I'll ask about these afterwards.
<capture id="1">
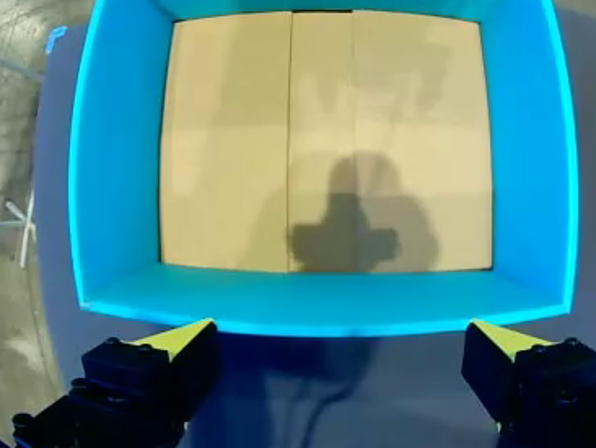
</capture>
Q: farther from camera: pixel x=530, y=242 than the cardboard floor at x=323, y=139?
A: No
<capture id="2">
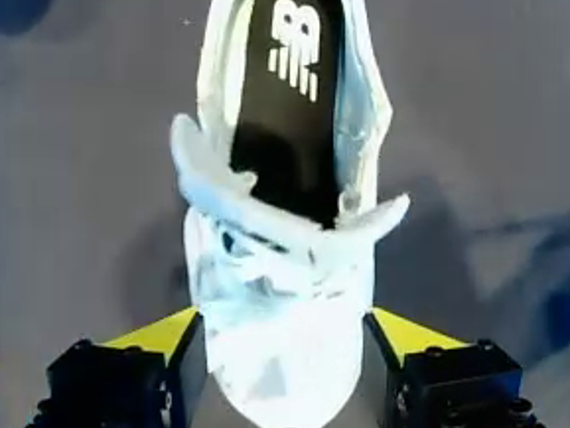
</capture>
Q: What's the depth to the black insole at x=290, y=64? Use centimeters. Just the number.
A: 22.0
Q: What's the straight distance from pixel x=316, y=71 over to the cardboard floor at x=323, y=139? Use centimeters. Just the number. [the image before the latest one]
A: 7.3
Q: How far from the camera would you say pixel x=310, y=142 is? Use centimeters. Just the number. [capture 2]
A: 22.3
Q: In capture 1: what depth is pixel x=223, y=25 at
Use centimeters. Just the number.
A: 33.4
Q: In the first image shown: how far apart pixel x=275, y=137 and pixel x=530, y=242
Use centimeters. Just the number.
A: 25.8
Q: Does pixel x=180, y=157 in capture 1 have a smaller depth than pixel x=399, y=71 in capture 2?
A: No
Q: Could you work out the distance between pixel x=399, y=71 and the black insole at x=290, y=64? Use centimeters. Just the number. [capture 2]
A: 8.4
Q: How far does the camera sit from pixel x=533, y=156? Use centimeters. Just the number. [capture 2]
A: 26.2
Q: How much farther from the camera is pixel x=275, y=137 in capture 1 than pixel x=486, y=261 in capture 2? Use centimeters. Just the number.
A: 7.3
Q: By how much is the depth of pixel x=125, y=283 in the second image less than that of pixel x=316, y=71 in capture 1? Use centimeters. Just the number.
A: 6.4
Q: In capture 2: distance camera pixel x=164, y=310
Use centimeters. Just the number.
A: 26.4
